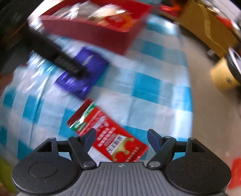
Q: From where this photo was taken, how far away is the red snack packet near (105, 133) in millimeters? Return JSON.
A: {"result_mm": 192}
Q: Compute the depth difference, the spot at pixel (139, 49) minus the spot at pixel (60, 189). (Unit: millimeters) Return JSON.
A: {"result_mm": 214}
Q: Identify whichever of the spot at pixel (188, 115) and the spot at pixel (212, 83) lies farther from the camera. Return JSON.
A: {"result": "spot at pixel (212, 83)"}
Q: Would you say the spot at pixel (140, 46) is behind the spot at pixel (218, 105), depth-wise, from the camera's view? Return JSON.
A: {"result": false}
